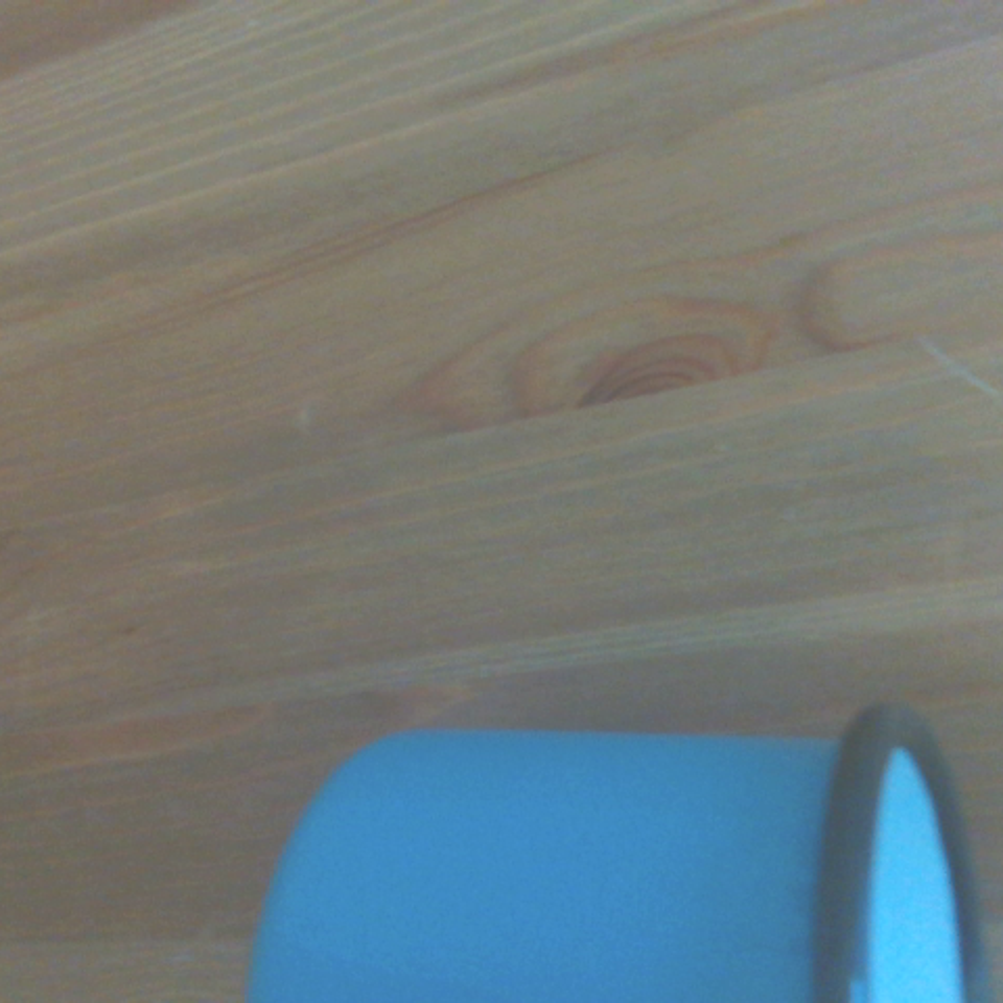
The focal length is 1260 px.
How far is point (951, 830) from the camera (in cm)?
19.2
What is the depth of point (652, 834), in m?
0.154
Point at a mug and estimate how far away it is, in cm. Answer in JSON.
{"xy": [571, 866], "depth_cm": 15.4}
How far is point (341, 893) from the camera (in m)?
0.164
